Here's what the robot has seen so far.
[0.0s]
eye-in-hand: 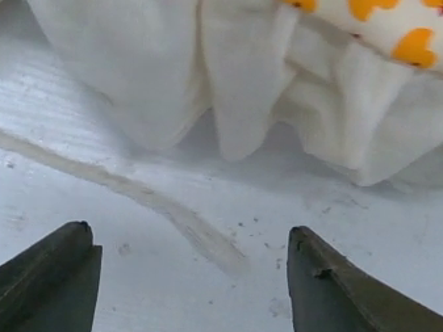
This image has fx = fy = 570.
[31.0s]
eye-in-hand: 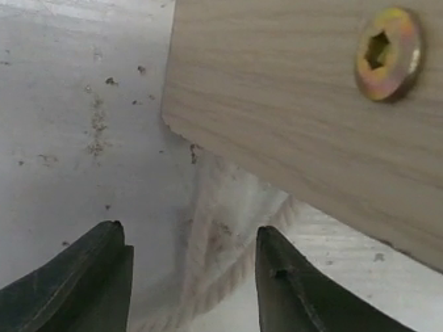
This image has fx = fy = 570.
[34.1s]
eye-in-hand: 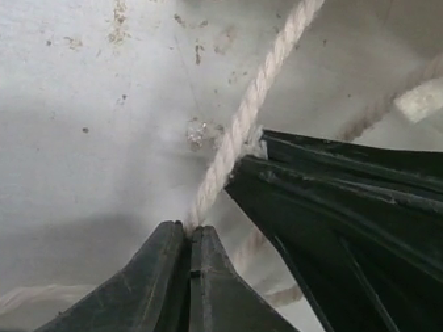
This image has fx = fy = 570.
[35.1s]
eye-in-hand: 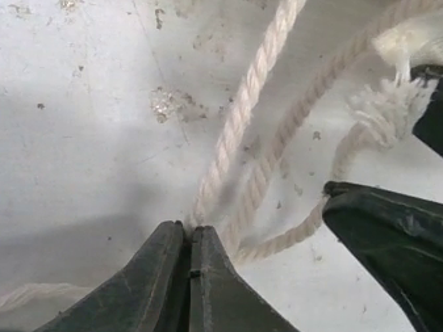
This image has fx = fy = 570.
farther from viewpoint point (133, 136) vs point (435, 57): point (133, 136)
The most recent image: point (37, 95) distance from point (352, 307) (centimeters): 16.7
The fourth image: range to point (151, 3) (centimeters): 17.0
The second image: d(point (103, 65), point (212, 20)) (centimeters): 3.9
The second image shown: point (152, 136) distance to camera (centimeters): 16.4
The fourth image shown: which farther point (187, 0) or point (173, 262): point (187, 0)
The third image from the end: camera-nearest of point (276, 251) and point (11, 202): point (276, 251)
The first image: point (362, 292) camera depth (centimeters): 9.7
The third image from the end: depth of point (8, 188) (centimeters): 15.2
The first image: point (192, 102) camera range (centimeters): 22.2
